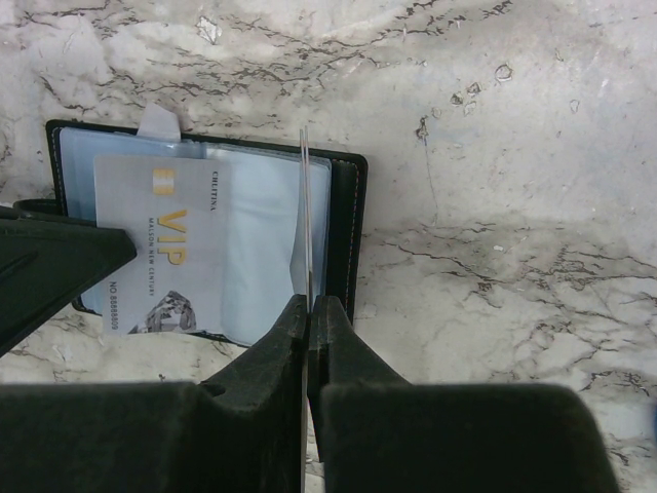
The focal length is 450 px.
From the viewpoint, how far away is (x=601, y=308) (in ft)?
0.59

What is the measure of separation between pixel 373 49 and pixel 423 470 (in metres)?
0.17

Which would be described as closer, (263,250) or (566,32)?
(566,32)

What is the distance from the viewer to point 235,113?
19.6 cm

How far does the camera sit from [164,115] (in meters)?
0.20

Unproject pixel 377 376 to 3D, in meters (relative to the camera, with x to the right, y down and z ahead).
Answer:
(0.009, 0.024, 0.081)

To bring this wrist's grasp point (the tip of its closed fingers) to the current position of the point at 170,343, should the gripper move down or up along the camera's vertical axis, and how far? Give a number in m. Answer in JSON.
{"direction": "down", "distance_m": 0.034}

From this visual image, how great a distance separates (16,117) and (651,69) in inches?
11.04

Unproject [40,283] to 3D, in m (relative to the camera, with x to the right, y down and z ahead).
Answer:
(-0.114, 0.015, 0.176)

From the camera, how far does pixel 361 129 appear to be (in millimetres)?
184

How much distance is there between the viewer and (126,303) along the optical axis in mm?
207

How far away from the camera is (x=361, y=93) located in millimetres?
180

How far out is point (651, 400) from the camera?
0.19 metres

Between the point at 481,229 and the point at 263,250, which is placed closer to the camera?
the point at 481,229

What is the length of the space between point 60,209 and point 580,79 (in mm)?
240

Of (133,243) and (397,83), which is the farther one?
(133,243)

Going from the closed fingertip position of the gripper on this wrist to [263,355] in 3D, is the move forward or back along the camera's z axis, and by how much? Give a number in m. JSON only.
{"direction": "back", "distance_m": 0.057}

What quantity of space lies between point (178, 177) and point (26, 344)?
17.2cm

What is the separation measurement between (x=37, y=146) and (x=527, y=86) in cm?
23.2

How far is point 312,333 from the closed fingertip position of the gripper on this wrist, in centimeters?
3.8

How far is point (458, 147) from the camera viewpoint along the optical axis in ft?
0.58

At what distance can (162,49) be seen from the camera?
0.20 m

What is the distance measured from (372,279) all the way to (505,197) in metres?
0.07

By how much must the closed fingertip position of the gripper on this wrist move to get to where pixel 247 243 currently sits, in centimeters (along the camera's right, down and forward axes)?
(-3.3, -2.0, 5.7)

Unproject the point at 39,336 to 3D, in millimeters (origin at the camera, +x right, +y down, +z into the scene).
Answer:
(-176, 55, 271)
